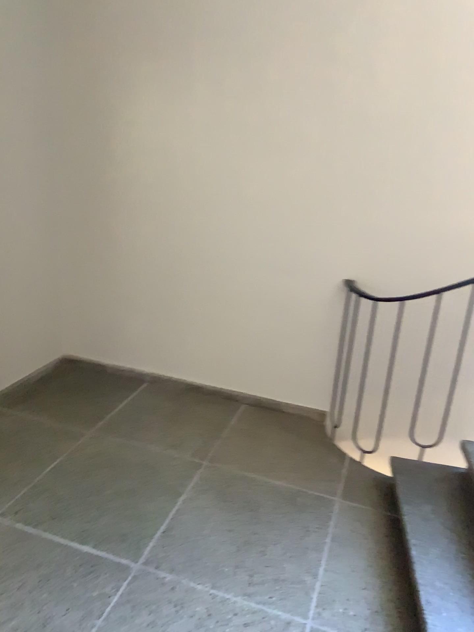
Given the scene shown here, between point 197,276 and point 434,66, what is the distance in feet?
5.49

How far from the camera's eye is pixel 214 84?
2836 mm

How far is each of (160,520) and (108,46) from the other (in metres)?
2.53

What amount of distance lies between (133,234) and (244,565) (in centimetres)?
201

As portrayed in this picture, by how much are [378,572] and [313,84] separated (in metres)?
2.29

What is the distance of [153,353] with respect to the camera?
11.3 ft

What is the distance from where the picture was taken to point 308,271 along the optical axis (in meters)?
2.98

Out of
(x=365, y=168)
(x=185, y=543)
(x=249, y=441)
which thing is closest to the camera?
(x=185, y=543)

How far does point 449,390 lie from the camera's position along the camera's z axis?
2.75 m

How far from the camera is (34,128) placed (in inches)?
118

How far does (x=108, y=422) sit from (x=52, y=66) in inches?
81.9

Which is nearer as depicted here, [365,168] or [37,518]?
[37,518]

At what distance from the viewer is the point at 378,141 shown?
105 inches

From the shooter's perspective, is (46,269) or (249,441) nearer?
(249,441)

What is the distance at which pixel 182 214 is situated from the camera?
10.2 ft

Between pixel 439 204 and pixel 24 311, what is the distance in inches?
95.9

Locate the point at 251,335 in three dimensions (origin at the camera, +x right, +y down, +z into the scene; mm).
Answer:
(96, 163, 3197)

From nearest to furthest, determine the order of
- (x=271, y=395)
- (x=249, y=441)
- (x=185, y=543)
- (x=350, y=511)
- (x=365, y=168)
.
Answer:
(x=185, y=543), (x=350, y=511), (x=365, y=168), (x=249, y=441), (x=271, y=395)

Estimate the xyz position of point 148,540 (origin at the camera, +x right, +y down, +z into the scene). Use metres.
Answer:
(-0.36, 0.95, 2.15)

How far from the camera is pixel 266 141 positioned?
284cm

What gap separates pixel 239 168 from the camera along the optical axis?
2.93 m

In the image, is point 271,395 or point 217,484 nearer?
point 217,484

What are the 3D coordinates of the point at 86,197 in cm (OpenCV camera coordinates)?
(-94, -70, 328)
